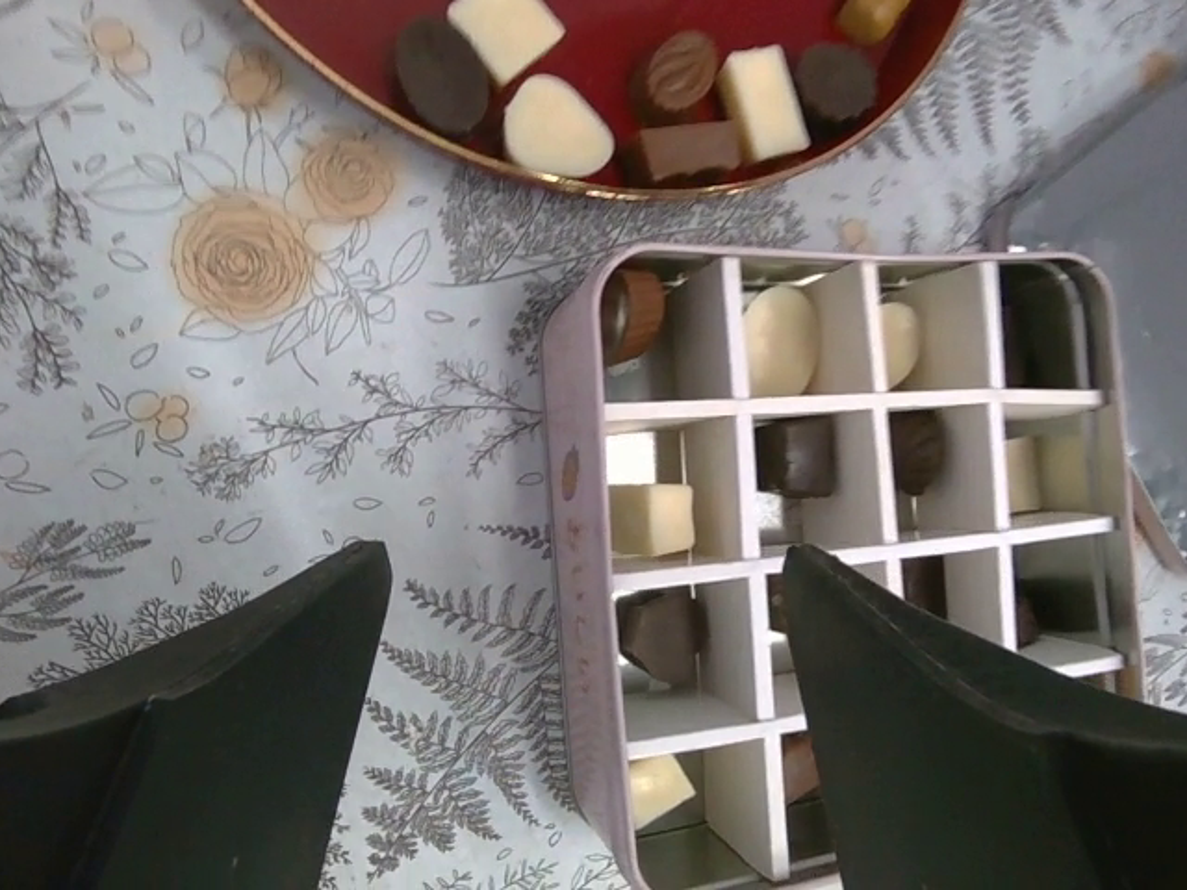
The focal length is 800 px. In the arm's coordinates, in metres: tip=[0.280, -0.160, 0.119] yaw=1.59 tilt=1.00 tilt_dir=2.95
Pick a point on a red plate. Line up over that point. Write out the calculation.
Red plate: pixel (607, 54)
Spot straight below the gripper: (486, 543)
Offset right in the picture ≈ 0.036 m
Offset up in the picture ≈ 0.163 m
Picture right, in the arm's axes = (cos(yaw), sin(yaw)) = (cos(1.59), sin(1.59)) = (-0.019, 1.000)
Picture up, in the arm's axes = (-sin(yaw), cos(yaw)) = (-1.000, -0.019)
Move = offset right × picture right + offset up × picture up = 0.036 × (-0.019, 1.000) + 0.163 × (-1.000, -0.019) = (-0.164, 0.033) m
Target = tip + move = (0.280, -0.160) + (-0.164, 0.033) = (0.116, -0.127) m
Distance to move = √((-0.164)² + 0.033²) = 0.167 m
Lined up before moving (within 0.02 m)? 0.167 ≥ 0.02, so no
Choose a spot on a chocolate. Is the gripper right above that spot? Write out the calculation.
Chocolate: pixel (444, 78)
Spot straight below the gripper: (486, 543)
Offset right in the picture ≈ -0.019 m
Offset up in the picture ≈ 0.137 m
Picture right, in the arm's axes = (cos(yaw), sin(yaw)) = (cos(1.59), sin(1.59)) = (-0.019, 1.000)
Picture up, in the arm's axes = (-sin(yaw), cos(yaw)) = (-1.000, -0.019)
Move = offset right × picture right + offset up × picture up = -0.019 × (-0.019, 1.000) + 0.137 × (-1.000, -0.019) = (-0.137, -0.022) m
Target = tip + move = (0.280, -0.160) + (-0.137, -0.022) = (0.143, -0.182) m
Distance to move = √((-0.137)² + (-0.022)²) = 0.139 m
Lined up (within 0.02 m)? 0.139 ≥ 0.02, so no
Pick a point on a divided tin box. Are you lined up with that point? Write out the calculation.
Divided tin box: pixel (655, 416)
Spot straight below the gripper: (486, 543)
Offset right in the picture ≈ 0.037 m
Offset up in the picture ≈ 0.035 m
Picture right, in the arm's axes = (cos(yaw), sin(yaw)) = (cos(1.59), sin(1.59)) = (-0.019, 1.000)
Picture up, in the arm's axes = (-sin(yaw), cos(yaw)) = (-1.000, -0.019)
Move = offset right × picture right + offset up × picture up = 0.037 × (-0.019, 1.000) + 0.035 × (-1.000, -0.019) = (-0.036, 0.036) m
Target = tip + move = (0.280, -0.160) + (-0.036, 0.036) = (0.244, -0.124) m
Distance to move = √((-0.036)² + 0.036²) = 0.051 m
Lined up (within 0.02 m)? 0.051 ≥ 0.02, so no
